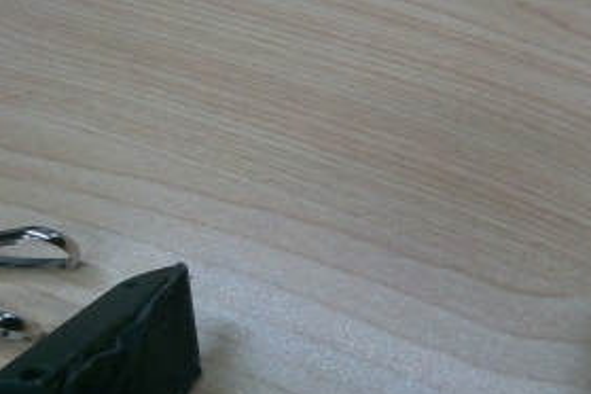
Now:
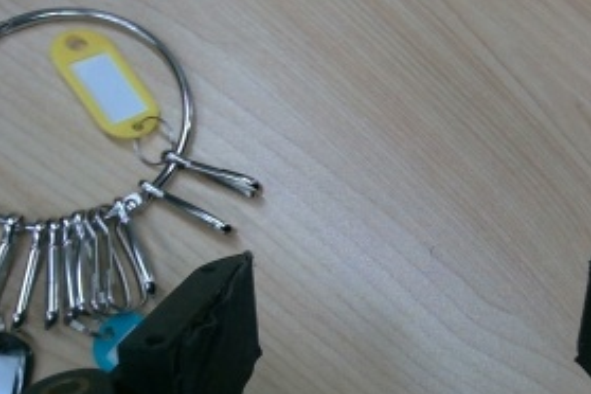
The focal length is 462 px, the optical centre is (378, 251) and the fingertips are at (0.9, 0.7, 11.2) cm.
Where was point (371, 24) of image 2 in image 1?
[211, 16]
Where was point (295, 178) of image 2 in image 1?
[142, 220]
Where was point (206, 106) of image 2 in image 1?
out of view
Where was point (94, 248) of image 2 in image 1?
out of view
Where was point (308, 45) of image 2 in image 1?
[130, 62]
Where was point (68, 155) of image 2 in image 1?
out of view
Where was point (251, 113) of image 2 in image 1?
[58, 161]
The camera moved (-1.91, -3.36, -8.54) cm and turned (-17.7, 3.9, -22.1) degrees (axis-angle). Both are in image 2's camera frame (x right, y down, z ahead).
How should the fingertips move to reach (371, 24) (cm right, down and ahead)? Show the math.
Same point in image 1: (211, 16)
Lens distortion: small
Corrected for the turn = (211, 16) rotated by (17.7, -3.9, 22.1) degrees = (288, -287)
Shift in y = -287 - 24 = -311 px
Pixels from centre = -287 - 251 = -538 px
Depth = (focal length * move down - pixels from centre * move ahead) / shift = (462 * (-3.36) - (-538) * (-8.54)) / (-311) = (-1552.32 - 4594.52) / (-311) = -6146.84 / (-311) = 19.8 cm
Right of the camera = (x - centre x) * depth / focal length = (371 - 378) * 19.8 / 462 = -0.3 cm
Down from the camera = (y - centre y) * depth / focal length = (24 - 251) * 19.8 / 462 = -9.7 cm
From the fingertips = (right, down, depth) - fingertips = (-0.3, -9.7, 19.8) - (0.9, 0.7, 11.2) = (-1.2, -10.4, 8.6) cm
Between the fingers? no
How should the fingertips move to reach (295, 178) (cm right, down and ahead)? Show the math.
Same point in image 1: (142, 220)
Lens distortion: small
Corrected for the turn = (142, 220) rotated by (17.7, -3.9, 22.1) degrees = (137, -42)
Shift in y = -42 - 178 = -220 px
Pixels from centre = -42 - 251 = -293 px
Depth = (focal length * move down - pixels from centre * move ahead) / shift = (462 * (-3.36) - (-293) * (-8.54)) / (-220) = (-1552.32 - 2502.22) / (-220) = -4054.54 / (-220) = 18.4 cm
Right of the camera = (x - centre x) * depth / focal length = (295 - 378) * 18.4 / 462 = -3.3 cm
Down from the camera = (y - centre y) * depth / focal length = (178 - 251) * 18.4 / 462 = -2.9 cm
From the fingertips = (right, down, depth) - fingertips = (-3.3, -2.9, 18.4) - (0.9, 0.7, 11.2) = (-4.2, -3.6, 7.2) cm
Between the fingers? no
